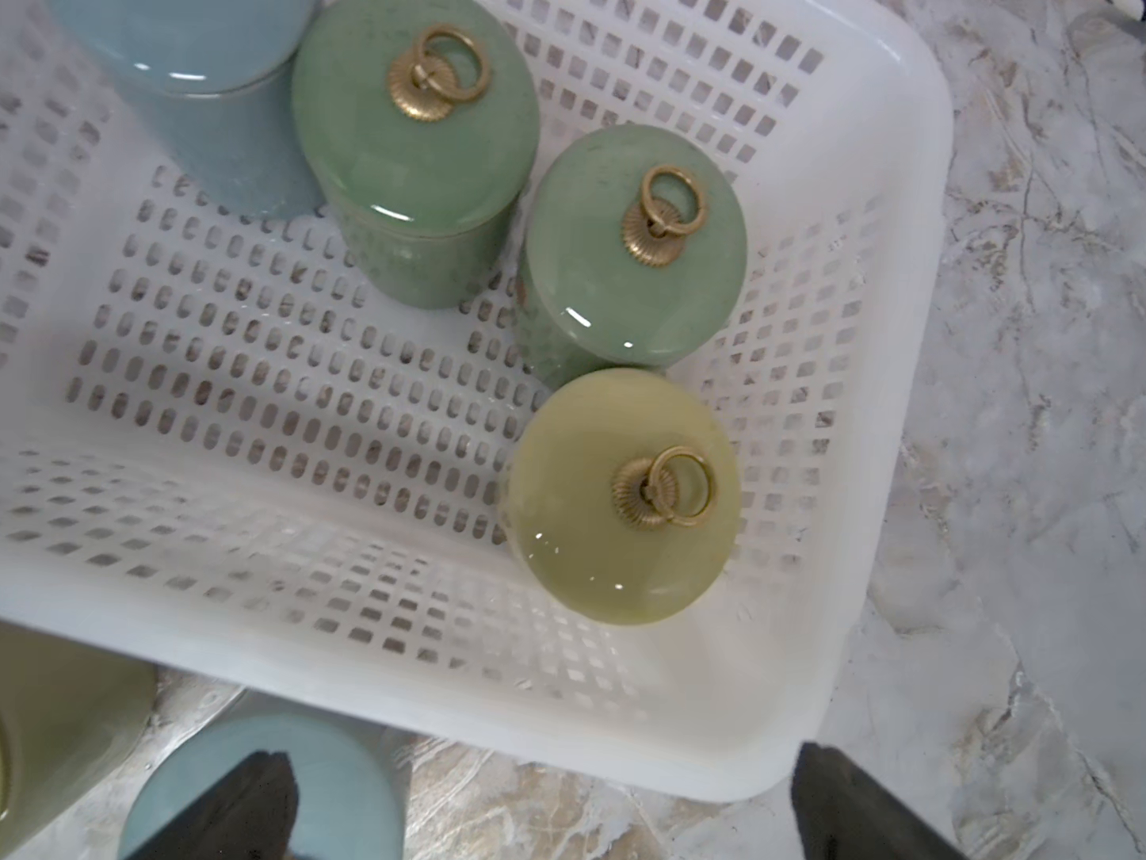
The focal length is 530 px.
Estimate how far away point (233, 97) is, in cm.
16.7
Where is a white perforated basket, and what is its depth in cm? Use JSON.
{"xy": [138, 437], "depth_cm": 22.8}
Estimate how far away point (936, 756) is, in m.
0.30
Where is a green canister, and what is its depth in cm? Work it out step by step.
Pixel: (412, 77)
Edge pixels: (305, 154), (535, 154)
Span in the image = 535 - 305 = 230 px
Real span: about 7.2 cm
Depth = focal length * real span / span in the image = 530 * 7.2 / 230 = 16.6 cm
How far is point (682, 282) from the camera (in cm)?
17.8
